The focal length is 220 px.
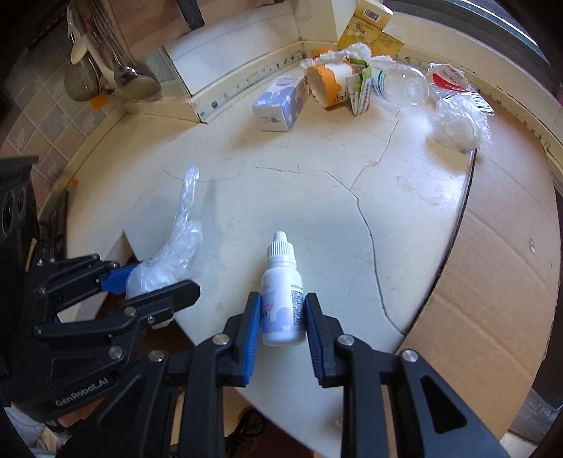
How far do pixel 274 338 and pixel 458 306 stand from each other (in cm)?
12.4

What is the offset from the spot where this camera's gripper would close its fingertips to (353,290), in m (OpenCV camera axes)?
(0.047, -0.004, 0.008)

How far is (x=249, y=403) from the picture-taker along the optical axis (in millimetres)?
119

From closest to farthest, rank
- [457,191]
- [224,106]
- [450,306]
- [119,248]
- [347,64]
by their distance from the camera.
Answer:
1. [450,306]
2. [457,191]
3. [347,64]
4. [119,248]
5. [224,106]

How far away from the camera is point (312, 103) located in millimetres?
232

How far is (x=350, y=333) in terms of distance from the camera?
0.413 feet

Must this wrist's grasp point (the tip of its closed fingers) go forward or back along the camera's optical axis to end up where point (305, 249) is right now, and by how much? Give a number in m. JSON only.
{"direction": "forward", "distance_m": 0.027}

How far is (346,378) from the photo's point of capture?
0.07 m

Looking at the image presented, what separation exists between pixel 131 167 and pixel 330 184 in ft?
1.05

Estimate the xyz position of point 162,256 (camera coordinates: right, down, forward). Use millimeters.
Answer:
(-78, 9, 126)

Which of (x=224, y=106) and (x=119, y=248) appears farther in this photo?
(x=224, y=106)

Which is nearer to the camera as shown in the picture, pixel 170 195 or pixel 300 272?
pixel 300 272

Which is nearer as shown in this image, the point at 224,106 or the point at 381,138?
the point at 381,138

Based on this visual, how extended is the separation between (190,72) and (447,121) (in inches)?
12.98

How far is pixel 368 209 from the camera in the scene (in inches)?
6.23

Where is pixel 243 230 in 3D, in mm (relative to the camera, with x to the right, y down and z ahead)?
(-31, -10, 175)

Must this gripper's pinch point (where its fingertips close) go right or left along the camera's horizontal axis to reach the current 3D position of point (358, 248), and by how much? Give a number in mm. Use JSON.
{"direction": "right", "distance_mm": 54}

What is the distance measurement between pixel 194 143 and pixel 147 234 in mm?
135

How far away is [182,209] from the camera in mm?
147

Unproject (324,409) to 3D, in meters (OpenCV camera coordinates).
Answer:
(0.028, 0.109, 0.108)

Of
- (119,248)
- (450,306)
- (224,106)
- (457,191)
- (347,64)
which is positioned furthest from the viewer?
(224,106)

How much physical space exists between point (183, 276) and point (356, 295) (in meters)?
0.11

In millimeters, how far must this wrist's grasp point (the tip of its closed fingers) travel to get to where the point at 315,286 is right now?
27

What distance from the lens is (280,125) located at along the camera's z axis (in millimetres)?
208

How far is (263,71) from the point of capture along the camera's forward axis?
285 millimetres

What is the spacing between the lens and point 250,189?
0.630ft

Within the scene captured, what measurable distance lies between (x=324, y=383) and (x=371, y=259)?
0.10 meters
